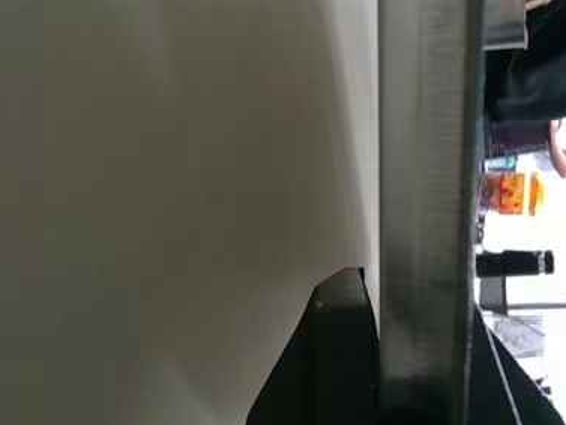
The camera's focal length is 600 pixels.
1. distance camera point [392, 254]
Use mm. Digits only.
56
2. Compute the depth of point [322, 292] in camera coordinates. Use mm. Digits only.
81
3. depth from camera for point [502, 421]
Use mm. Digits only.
61
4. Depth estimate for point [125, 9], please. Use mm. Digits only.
86
